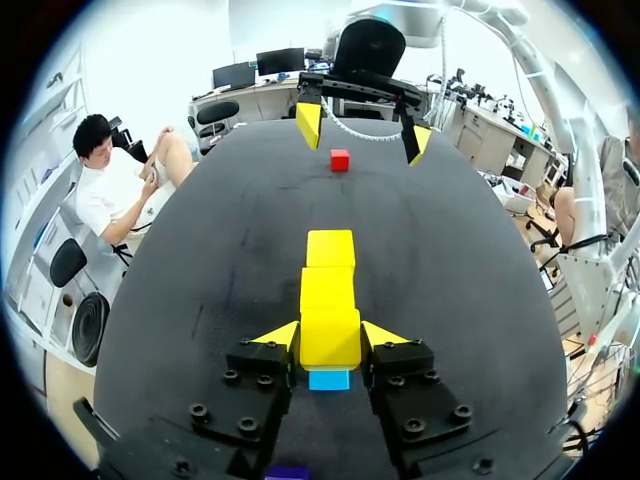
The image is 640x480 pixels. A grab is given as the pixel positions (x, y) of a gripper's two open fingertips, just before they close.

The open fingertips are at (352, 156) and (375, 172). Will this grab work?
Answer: No

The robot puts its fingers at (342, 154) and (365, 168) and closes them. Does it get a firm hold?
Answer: No

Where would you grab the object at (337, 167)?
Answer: [[320, 168], [351, 158]]

